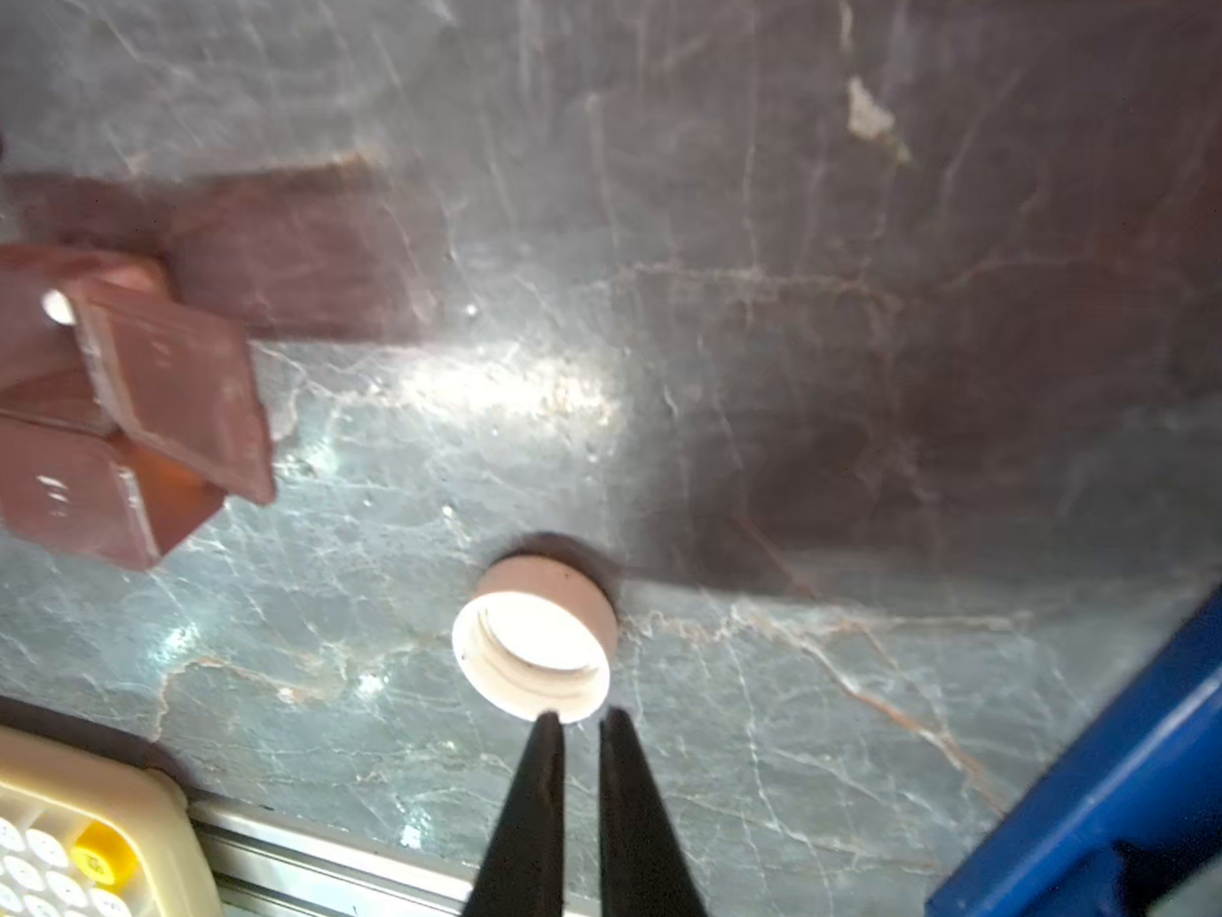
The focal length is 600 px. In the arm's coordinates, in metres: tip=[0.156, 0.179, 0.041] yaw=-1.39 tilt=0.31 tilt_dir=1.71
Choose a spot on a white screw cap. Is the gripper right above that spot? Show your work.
White screw cap: at (532, 649)
Going straight down, the gripper lands at: (605, 633)
Error right in the picture ≈ -0.016 m
Error up in the picture ≈ -0.012 m
Picture right, in the arm's axes = (cos(yaw), sin(yaw)) = (cos(-1.39), sin(-1.39)) = (0.180, -0.984)
Picture up, in the arm's axes = (-sin(yaw), cos(yaw)) = (0.984, 0.180)
Move = error right · picture right + error up · picture up = -0.016 · (0.180, -0.984) + (-0.012) · (0.984, 0.180) = (-0.015, 0.014) m
Goal = tip + move = (0.156, 0.179) + (-0.015, 0.014) = (0.141, 0.193) m
Length of the move = √((-0.015)² + 0.014²) = 0.021 m
Lined up (within 0.02 m)? 0.021 ≥ 0.02, so no
